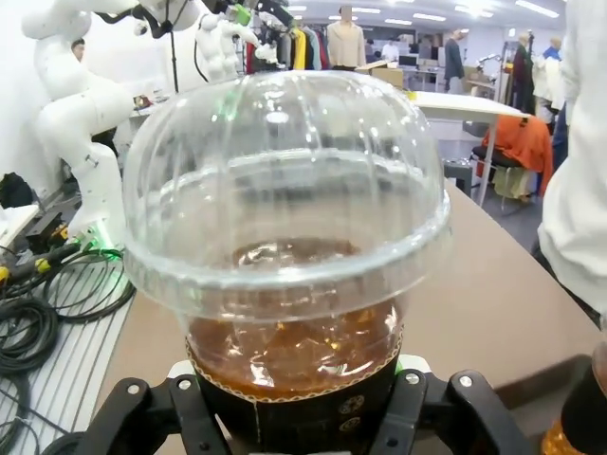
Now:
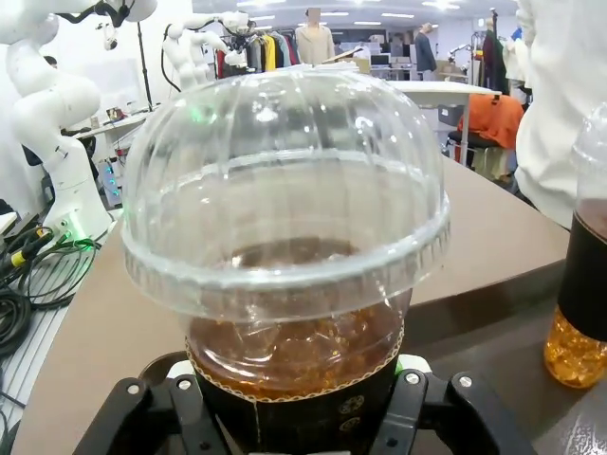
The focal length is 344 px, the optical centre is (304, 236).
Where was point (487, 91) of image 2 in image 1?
[515, 112]
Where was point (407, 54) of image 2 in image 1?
[435, 57]
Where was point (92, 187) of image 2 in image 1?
[119, 195]
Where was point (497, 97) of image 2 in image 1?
[525, 120]
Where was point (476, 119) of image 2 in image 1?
[501, 137]
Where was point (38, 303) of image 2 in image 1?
[64, 315]
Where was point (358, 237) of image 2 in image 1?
moved
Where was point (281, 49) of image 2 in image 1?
[311, 45]
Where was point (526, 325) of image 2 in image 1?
[530, 415]
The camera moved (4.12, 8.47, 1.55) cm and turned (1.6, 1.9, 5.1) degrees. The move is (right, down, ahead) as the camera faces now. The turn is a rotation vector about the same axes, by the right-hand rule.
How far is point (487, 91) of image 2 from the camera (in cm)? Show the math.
Same point in image 1: (515, 112)
Lens distortion: too large to triangulate
Depth ≈ 187.0 cm
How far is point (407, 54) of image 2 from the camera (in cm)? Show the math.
Same point in image 1: (435, 57)
Lens distortion: too large to triangulate
Depth ≈ 569.8 cm
